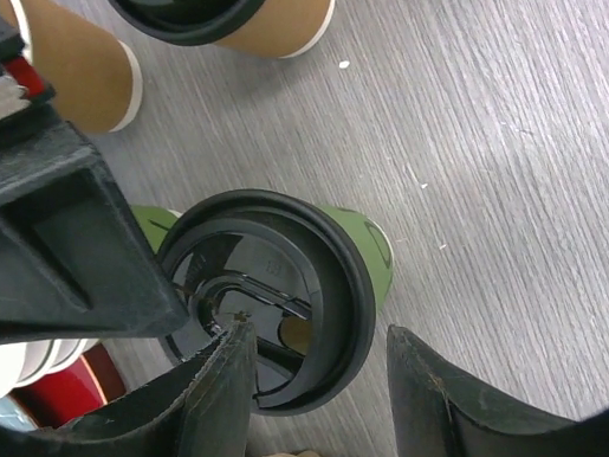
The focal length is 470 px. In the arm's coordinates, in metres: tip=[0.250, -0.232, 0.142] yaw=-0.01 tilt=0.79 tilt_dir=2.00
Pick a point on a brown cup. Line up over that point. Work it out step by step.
Brown cup: at (91, 70)
Going straight down, the gripper lands at: (324, 331)
Error right in the image ≈ -0.172 m
Error up in the image ≈ 0.112 m
Image right, in the arm's axes = (cos(yaw), sin(yaw)) = (cos(-0.01), sin(-0.01)) = (1.000, -0.010)
Image up, in the arm's axes = (-sin(yaw), cos(yaw)) = (0.010, 1.000)
Move = error right × image right + error up × image up = -0.172 × (1.000, -0.010) + 0.112 × (0.010, 1.000) = (-0.171, 0.114) m
Target = tip + move = (0.250, -0.232) + (-0.171, 0.114) = (0.079, -0.118) m
Distance to move = √((-0.171)² + 0.114²) = 0.206 m
Lined up to begin with (within 0.02 m)? 0.206 ≥ 0.02, so no
